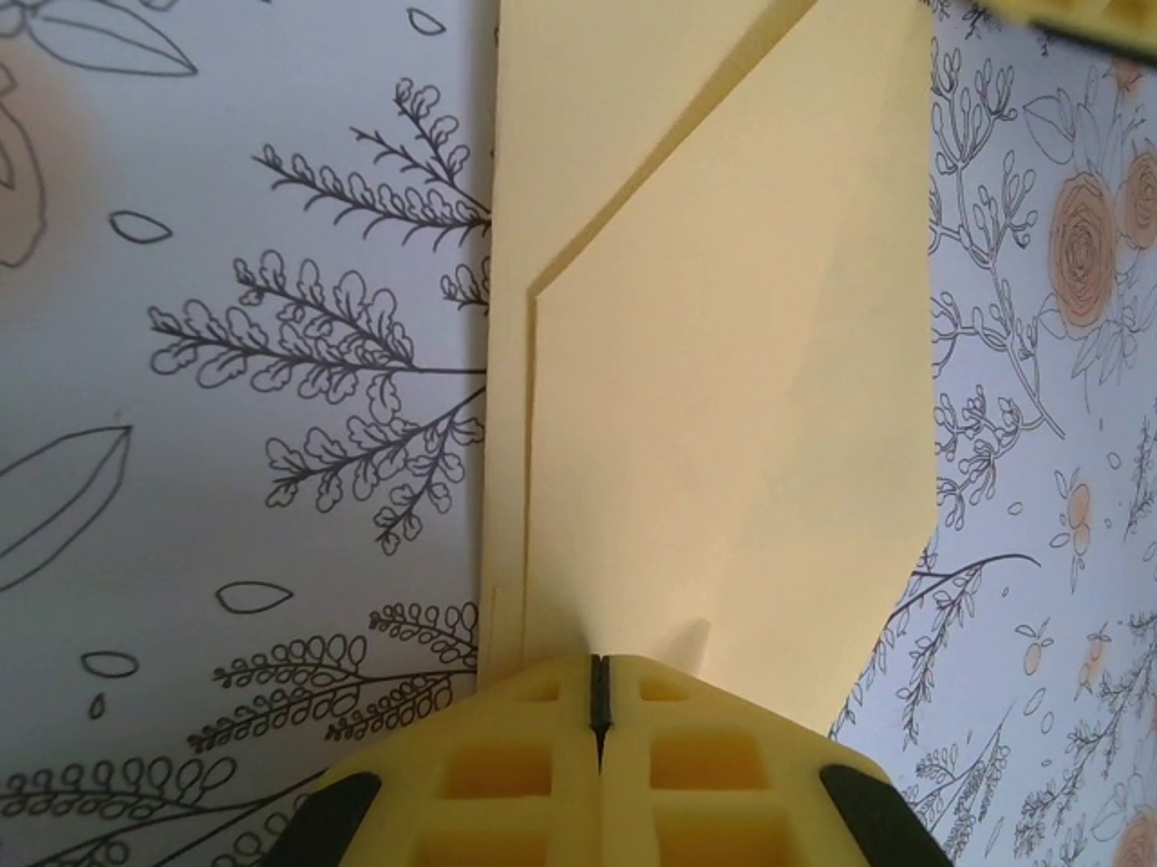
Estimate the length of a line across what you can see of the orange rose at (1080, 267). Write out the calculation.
Real size ≈ 3.9 cm
Endpoints: (1078, 331), (1085, 174)
Size in the image = √((1085 − 1078)² + (331 − 174)²) = 157 px
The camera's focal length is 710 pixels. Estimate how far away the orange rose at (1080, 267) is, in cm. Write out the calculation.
Depth = focal length × real size / size in the image = 710 × 3.9 / 157 = 17.6 cm
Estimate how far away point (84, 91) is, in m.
0.061
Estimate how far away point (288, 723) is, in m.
0.075
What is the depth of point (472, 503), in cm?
8.5
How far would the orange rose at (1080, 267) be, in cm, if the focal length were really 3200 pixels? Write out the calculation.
Depth = focal length × real size / size in the image = 3200 × 3.9 / 157 = 79.5 cm
